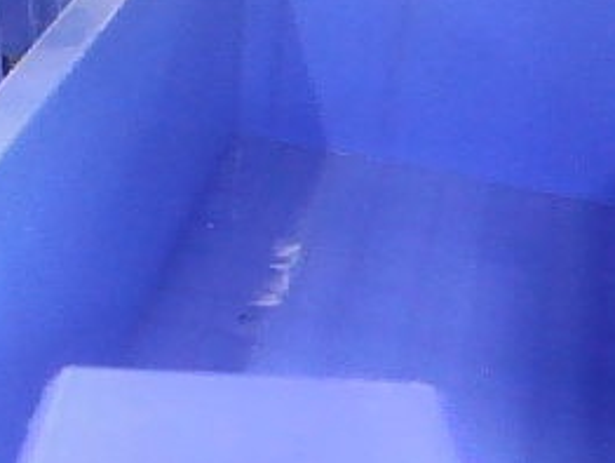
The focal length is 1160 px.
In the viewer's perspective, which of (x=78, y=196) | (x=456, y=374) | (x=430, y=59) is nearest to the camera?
(x=78, y=196)

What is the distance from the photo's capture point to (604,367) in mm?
541

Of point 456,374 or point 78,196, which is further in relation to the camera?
point 456,374

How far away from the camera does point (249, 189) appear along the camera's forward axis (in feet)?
2.087

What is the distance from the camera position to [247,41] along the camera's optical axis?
0.639 metres

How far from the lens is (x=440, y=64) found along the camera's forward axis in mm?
630

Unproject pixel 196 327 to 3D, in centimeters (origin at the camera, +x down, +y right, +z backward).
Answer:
(4.5, -5.1, -53.4)

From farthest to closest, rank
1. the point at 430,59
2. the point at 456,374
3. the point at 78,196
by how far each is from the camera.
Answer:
the point at 430,59 > the point at 456,374 > the point at 78,196

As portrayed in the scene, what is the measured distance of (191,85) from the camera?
55.7 centimetres

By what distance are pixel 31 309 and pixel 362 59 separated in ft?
0.993

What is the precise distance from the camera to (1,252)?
13.95 inches

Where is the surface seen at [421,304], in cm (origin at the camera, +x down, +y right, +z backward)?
(3.5, 5.5, -56.5)

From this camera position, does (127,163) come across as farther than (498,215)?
No

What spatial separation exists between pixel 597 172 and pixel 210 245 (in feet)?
0.707

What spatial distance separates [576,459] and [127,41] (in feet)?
0.823

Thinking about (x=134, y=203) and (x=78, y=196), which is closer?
(x=78, y=196)

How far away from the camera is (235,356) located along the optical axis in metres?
0.522

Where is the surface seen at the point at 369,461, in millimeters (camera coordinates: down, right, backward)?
(19, 5, -94)

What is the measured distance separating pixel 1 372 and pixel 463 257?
0.296 meters

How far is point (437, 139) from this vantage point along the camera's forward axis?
2.141ft

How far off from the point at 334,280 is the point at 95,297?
15.2 centimetres

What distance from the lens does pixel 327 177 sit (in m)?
0.652

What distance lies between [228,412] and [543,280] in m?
0.503
